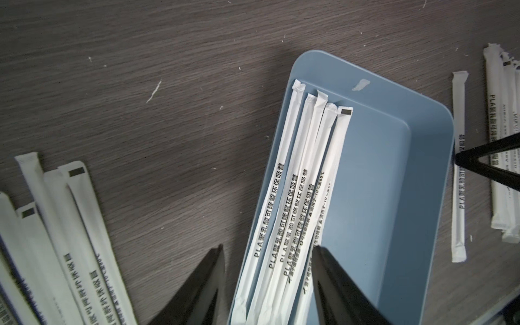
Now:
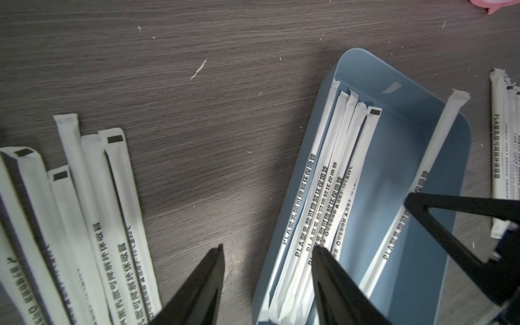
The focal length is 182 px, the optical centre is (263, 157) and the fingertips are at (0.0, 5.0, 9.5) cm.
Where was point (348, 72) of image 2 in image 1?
[310, 74]
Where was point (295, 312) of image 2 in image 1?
[273, 323]
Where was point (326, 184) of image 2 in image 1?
[297, 192]
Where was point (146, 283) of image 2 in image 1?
[121, 305]
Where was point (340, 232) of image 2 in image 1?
[315, 240]
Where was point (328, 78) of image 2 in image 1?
[289, 84]
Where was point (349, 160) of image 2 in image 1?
[320, 165]
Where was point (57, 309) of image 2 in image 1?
out of view
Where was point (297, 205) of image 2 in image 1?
[267, 217]
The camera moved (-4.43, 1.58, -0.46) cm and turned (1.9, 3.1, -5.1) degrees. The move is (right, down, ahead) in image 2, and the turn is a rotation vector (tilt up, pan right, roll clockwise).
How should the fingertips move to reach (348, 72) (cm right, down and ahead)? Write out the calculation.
In image 1: (310, 74)
Lens distortion: small
Without the rotation = (310, 74) rotated by (-1.9, -3.1, 5.1) degrees = (306, 86)
Disparity in x = 306 - 348 = -42 px
Pixels from centre = 306 - 263 = 43 px
Depth = (focal length · move right - pixels from centre · move ahead) / disparity = (182 · (-4.43) - 43 · (-0.46)) / (-42) = (-806.26 - (-19.78)) / (-42) = -786.48 / (-42) = 18.7 cm
Right of the camera ≈ 8.8 cm
Down from the camera ≈ -8.2 cm
From the fingertips = (right, down, depth) - fingertips = (8.8, -8.2, 18.7) - (0.0, 5.0, 9.5) = (8.8, -13.2, 9.2) cm
If I closed now, would that point be between the fingertips? no
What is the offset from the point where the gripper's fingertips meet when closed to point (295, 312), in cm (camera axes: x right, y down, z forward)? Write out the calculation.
In image 1: (273, 323)
Lens distortion: small
Without the rotation = (273, 323) rotated by (-1.9, -3.1, 5.1) degrees = (248, 334)
Disparity in x = 248 - 295 = -47 px
Pixels from centre = 248 - 263 = -15 px
Depth = (focal length · move right - pixels from centre · move ahead) / disparity = (182 · (-4.43) - (-15) · (-0.46)) / (-47) = (-806.26 - 6.9) / (-47) = -813.16 / (-47) = 17.3 cm
Right of the camera ≈ 3.0 cm
Down from the camera ≈ 13.8 cm
From the fingertips = (right, down, depth) - fingertips = (3.0, 13.8, 17.3) - (0.0, 5.0, 9.5) = (3.0, 8.8, 7.8) cm
If I closed now, would that point be between the fingertips? no
